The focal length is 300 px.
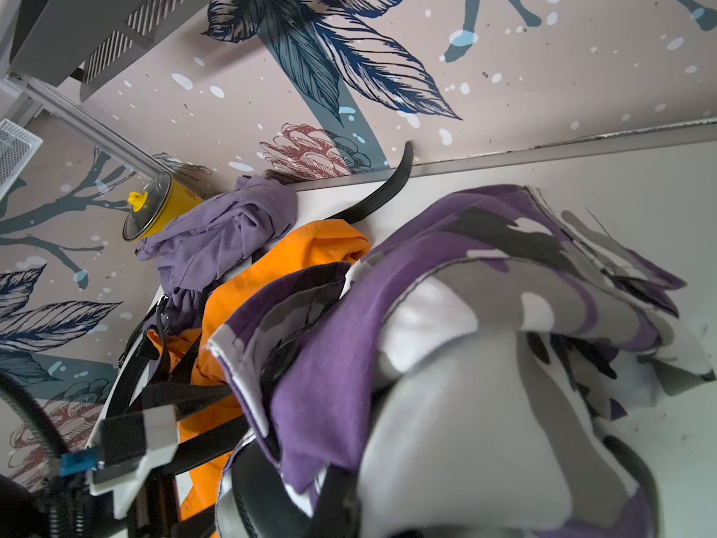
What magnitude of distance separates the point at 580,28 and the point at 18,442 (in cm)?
114.4

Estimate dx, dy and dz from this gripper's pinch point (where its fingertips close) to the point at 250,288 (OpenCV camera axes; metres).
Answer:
(-0.162, -0.022, 0.356)

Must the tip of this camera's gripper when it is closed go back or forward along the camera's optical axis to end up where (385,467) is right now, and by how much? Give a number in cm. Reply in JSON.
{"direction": "back", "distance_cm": 2.6}

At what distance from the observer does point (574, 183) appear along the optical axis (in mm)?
357

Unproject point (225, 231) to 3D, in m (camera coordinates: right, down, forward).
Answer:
(-0.246, -0.065, 0.560)

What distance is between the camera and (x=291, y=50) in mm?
413

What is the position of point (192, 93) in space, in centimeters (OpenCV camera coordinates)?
(-29.7, -29.4, 54.0)

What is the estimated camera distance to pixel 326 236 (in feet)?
1.40

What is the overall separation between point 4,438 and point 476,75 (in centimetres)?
105.7

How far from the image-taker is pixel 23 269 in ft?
2.08

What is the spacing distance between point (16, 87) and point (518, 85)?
901 millimetres

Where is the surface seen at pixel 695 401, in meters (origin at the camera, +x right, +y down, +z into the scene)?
(0.277, 0.102, 0.244)

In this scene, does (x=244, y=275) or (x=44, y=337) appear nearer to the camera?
(x=244, y=275)

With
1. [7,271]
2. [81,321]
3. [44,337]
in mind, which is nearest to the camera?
[7,271]

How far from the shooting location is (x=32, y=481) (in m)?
0.66

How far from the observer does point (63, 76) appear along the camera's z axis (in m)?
0.32

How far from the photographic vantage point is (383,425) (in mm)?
74

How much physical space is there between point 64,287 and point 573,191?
0.98m

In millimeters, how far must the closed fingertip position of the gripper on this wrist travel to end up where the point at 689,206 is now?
395

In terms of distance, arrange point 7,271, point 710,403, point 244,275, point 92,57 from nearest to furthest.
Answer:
point 710,403, point 92,57, point 244,275, point 7,271

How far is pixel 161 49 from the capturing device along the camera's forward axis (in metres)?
0.47

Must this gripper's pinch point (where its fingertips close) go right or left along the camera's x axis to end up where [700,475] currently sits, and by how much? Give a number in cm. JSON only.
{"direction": "right", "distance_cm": 26.1}

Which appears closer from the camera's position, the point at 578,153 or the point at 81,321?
the point at 578,153

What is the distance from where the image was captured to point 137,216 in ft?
2.28

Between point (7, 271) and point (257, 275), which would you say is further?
point (7, 271)

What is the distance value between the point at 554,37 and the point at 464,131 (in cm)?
14.5

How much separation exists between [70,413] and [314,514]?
95.6 centimetres
